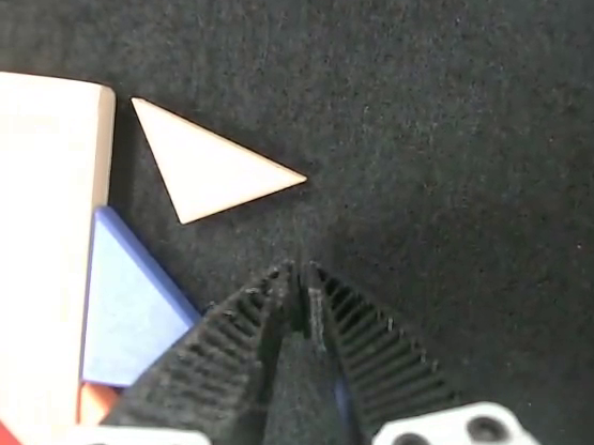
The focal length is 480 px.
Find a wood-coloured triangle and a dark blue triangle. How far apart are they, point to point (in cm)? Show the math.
Wood-coloured triangle: at (202, 160), depth ≈ 12.9 cm
Dark blue triangle: at (128, 306), depth ≈ 13.2 cm
Offset across the image ≈ 4.4 cm
Depth offset = 13.2 − 12.9 = 0.3 cm
Straight-line distance = √(offset across the image² + depth offset²) = √(4.4² + 0.3²) = 4.4 cm
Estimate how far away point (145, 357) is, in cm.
13.2
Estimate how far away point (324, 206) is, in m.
0.137
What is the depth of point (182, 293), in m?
0.139
